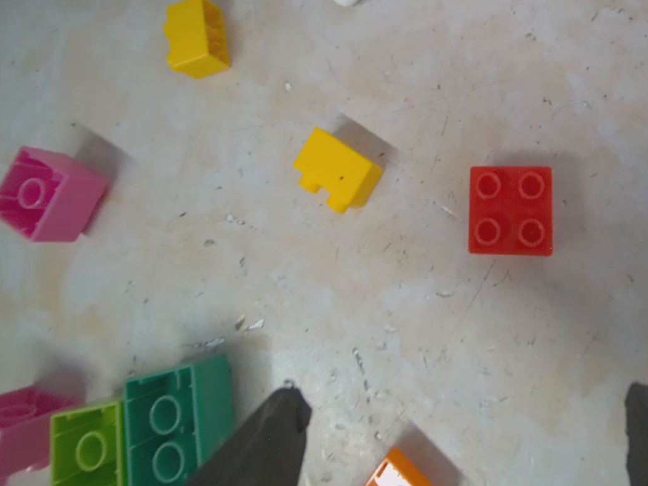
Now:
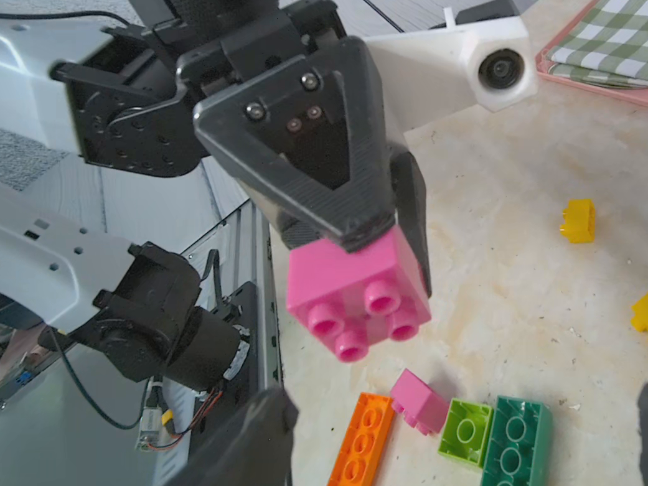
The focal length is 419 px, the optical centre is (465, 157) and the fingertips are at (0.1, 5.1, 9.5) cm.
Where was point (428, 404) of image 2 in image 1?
[7, 445]
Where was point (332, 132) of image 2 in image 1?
out of view
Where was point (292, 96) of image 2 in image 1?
out of view
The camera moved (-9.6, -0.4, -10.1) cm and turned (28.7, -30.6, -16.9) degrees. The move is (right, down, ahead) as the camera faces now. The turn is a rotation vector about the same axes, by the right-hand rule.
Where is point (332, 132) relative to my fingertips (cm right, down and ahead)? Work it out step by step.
Same point in image 1: out of view, so can't triangulate
Depth by eye ≈ 15.2 cm
Right of the camera = (x - centre x) * depth / focal length = (332 - 465) * 15.2 / 419 = -4.8 cm
Down from the camera = (y - centre y) * depth / focal length = (132 - 157) * 15.2 / 419 = -0.9 cm
From the fingertips = (right, down, depth) - fingertips = (-4.8, -0.9, 15.2) - (0.1, 5.1, 9.5) = (-4.9, -6.0, 5.7) cm
Would the fingertips close on that exact spot? no
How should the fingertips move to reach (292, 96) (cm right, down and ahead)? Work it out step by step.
Same point in image 1: out of view, so can't triangulate
Depth by eye ≈ 14.3 cm
Right of the camera = (x - centre x) * depth / focal length = (292 - 465) * 14.3 / 419 = -5.9 cm
Down from the camera = (y - centre y) * depth / focal length = (96 - 157) * 14.3 / 419 = -2.1 cm
From the fingertips = (right, down, depth) - fingertips = (-5.9, -2.1, 14.3) - (0.1, 5.1, 9.5) = (-6.0, -7.2, 4.8) cm
Would the fingertips close on that exact spot? no
